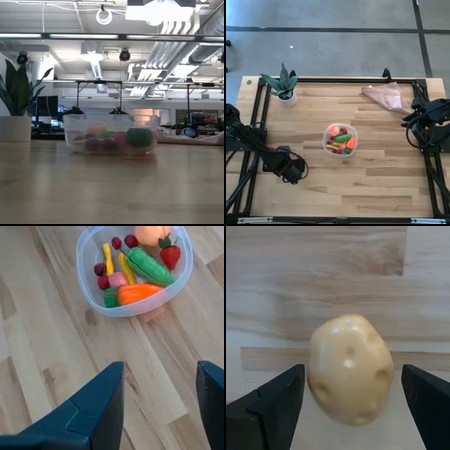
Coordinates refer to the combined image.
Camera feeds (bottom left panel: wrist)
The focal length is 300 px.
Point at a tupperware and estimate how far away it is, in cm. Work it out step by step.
Position in the image: (135, 257)
Endpoints: (81, 287), (186, 234)
Span in pixels = √((186 − 81)² + (287 − 234)²) = 118 px
Physical span ≈ 18.7 cm
Depth = focal length × physical span / span in pixels = 300 × 18.7 / 118 = 47.5 cm
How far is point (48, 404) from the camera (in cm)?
46.7
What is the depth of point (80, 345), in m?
0.483
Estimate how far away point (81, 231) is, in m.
0.557
